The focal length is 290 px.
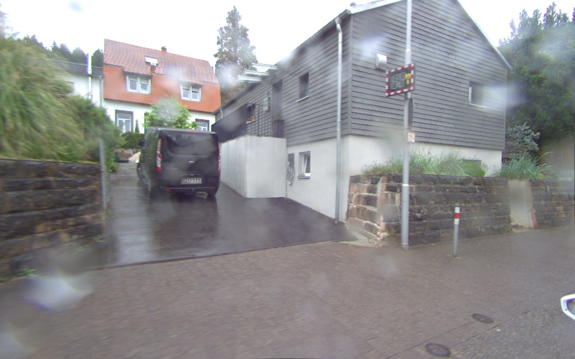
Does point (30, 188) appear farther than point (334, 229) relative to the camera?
No

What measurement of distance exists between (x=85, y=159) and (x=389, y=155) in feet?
21.7

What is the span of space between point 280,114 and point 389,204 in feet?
18.0

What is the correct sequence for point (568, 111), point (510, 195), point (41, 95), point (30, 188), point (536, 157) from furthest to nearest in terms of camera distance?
point (536, 157)
point (568, 111)
point (510, 195)
point (41, 95)
point (30, 188)

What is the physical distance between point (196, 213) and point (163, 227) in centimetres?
88

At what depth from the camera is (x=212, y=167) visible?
8459 millimetres

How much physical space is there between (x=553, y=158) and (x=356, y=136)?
9.06 m

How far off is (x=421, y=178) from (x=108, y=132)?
22.4 feet

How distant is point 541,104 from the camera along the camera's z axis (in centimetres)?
1077

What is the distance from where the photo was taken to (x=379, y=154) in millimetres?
7746

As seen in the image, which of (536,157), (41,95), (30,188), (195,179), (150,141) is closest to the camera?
(30,188)

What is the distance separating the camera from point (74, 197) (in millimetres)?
4688

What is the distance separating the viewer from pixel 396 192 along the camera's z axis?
6.10 m

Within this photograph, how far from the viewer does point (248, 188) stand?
9.51 meters

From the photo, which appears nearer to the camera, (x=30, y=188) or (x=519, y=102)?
(x=30, y=188)

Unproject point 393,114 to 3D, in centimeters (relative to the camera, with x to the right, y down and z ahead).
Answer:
(274, -171, 780)

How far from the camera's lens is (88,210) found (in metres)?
5.04

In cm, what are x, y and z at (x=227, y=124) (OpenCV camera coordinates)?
(-231, -203, 1098)

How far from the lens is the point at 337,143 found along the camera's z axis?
7.32 m

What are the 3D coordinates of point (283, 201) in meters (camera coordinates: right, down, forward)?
(-0.20, 0.64, 9.90)

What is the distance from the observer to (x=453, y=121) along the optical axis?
9149 millimetres

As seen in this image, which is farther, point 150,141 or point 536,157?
point 536,157

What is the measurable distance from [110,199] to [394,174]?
6.91m
